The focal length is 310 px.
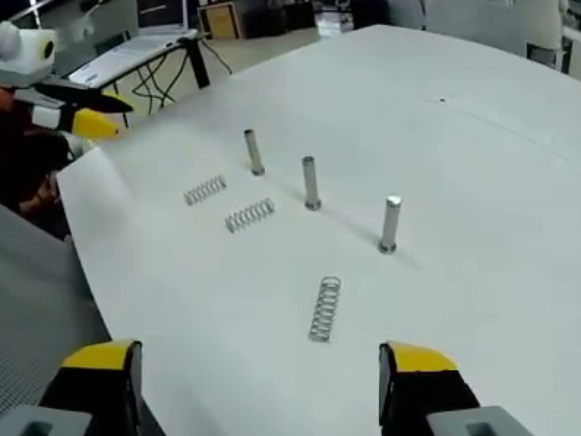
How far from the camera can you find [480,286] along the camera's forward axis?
22.9 cm

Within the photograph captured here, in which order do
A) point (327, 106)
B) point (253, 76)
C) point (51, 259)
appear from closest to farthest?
point (51, 259)
point (327, 106)
point (253, 76)

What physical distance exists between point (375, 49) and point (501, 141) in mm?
517

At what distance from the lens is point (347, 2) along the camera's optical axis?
13.932 ft

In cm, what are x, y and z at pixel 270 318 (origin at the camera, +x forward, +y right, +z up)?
(23.9, -1.5, -8.0)

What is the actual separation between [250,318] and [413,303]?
0.434 ft

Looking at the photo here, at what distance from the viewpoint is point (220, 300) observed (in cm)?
25.7

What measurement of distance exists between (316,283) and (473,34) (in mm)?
1275

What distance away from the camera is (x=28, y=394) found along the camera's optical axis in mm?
150

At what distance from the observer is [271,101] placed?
0.547m

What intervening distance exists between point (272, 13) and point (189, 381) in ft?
17.232

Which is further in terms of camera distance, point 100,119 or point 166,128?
point 166,128

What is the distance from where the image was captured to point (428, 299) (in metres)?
0.231

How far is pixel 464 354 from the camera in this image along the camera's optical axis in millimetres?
191

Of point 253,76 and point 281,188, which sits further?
point 253,76

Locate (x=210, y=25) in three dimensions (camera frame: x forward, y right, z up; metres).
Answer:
(4.397, -1.275, 3.271)

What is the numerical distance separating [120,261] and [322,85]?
0.485 meters

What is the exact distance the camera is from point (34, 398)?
0.151 meters

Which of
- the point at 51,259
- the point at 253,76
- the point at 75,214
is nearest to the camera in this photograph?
the point at 51,259

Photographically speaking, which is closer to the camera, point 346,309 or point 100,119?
point 346,309

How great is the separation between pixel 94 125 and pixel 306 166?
0.729 ft

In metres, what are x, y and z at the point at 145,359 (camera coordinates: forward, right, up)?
(0.219, -0.117, -0.119)

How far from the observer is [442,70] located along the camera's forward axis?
1.942 feet
